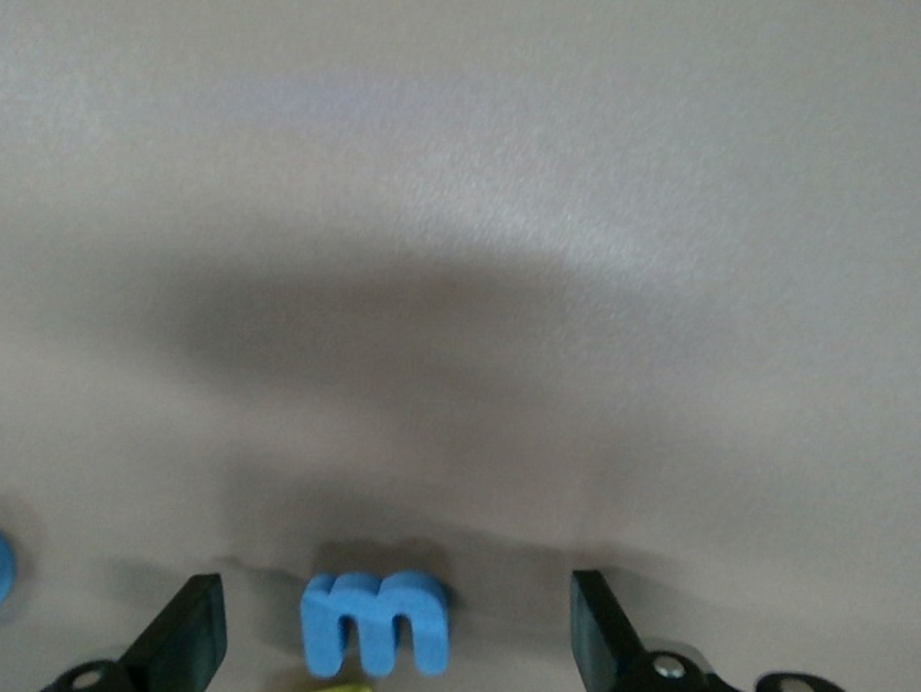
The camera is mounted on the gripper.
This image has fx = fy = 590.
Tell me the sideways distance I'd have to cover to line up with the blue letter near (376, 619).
Should be 0.5 centimeters to the left.
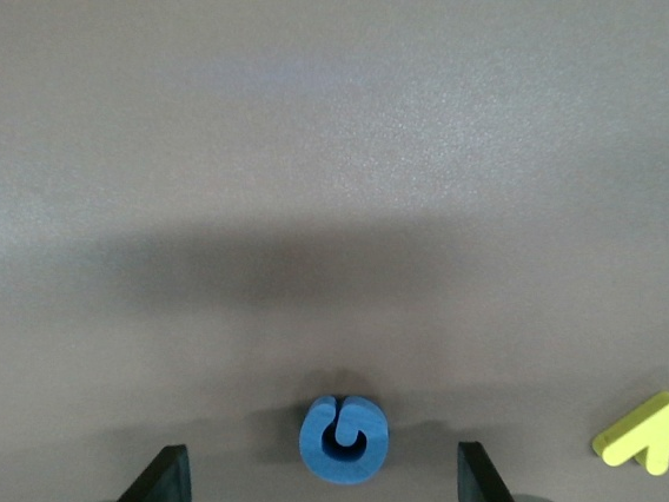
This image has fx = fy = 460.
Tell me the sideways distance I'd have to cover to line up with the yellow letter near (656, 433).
Should be 11.4 centimeters to the right.
